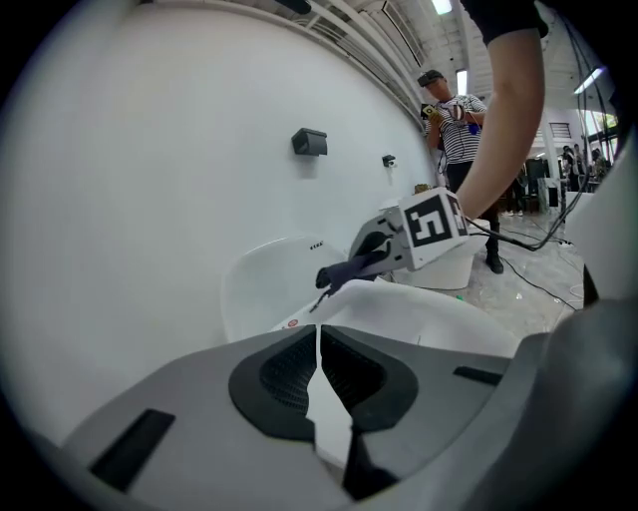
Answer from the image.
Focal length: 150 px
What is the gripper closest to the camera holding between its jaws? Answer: Nothing visible
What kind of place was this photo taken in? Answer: It is a large indoor space with white walls, ceiling lights and people in the background.
Distance of the wall box at column 310, row 142 from the lens? Answer: 61.5 centimeters
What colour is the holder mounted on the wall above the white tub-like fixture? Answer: The holder on the wall is dark grey.
